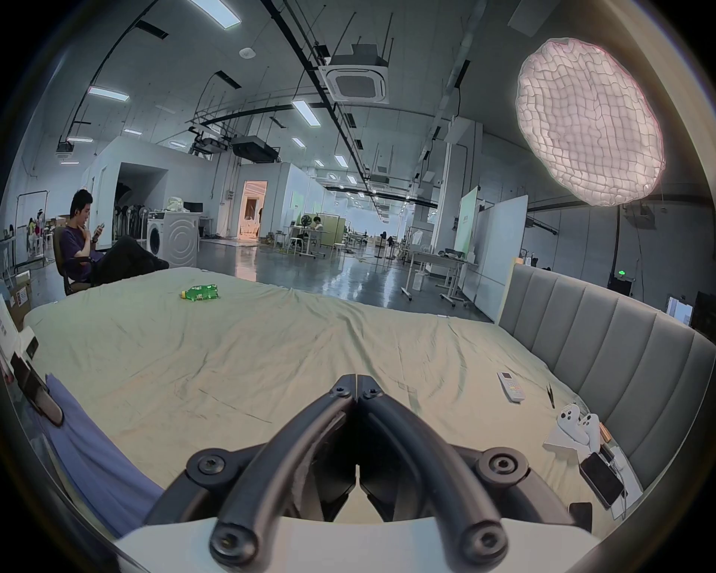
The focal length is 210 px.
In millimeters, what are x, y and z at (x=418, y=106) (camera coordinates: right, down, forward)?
(1741, -5171, 4463)

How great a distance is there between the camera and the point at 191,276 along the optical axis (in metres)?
0.944

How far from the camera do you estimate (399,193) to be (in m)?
7.368

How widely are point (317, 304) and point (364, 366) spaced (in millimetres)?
463

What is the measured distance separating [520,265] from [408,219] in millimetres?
6709

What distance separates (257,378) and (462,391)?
1.615 ft

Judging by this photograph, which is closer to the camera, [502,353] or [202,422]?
[202,422]

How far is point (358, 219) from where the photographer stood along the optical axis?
7283 mm

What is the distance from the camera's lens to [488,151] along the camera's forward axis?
520.8 centimetres

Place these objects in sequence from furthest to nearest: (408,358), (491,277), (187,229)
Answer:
(491,277) → (187,229) → (408,358)

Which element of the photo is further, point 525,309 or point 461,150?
point 461,150

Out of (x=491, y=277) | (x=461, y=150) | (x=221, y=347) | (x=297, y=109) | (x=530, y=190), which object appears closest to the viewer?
(x=221, y=347)

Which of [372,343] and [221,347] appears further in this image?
[372,343]

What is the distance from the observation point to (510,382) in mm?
483

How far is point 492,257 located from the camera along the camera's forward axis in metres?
2.882

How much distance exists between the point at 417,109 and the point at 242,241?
689.3 centimetres

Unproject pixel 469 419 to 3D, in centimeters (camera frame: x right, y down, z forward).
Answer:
(24.2, 28.8, 36.1)

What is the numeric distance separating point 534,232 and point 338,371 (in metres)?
10.086

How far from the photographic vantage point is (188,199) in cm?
529.5

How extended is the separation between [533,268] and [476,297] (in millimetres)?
2768

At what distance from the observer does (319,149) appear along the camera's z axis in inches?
260.72

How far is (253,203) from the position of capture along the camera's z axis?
22.329ft

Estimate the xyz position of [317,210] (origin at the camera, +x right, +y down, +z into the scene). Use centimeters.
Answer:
(-151.4, -279.1, 739.1)
